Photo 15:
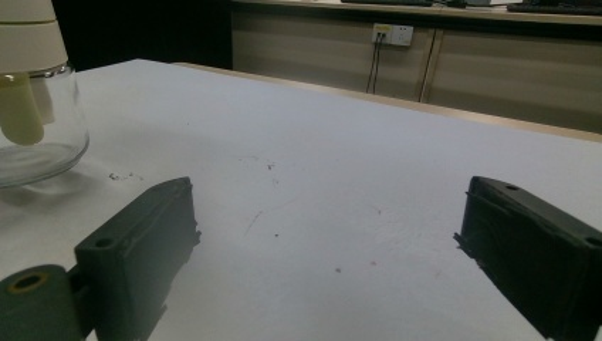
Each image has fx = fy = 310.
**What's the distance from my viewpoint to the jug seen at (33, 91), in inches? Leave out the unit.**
7.6

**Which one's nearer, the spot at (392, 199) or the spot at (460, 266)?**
spot at (460, 266)

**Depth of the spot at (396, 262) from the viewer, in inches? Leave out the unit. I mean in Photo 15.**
7.4

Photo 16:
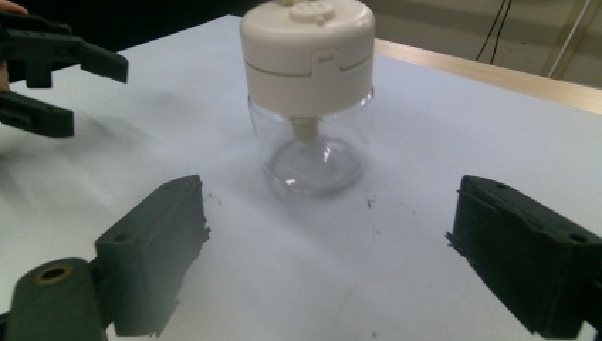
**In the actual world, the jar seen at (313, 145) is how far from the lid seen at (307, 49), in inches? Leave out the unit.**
2.5

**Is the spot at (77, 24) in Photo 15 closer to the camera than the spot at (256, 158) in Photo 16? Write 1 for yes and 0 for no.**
0

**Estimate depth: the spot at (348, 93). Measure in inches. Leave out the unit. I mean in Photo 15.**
21.7

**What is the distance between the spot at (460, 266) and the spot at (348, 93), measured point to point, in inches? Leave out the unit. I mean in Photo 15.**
16.3

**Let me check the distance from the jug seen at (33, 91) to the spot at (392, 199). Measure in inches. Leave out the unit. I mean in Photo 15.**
10.1

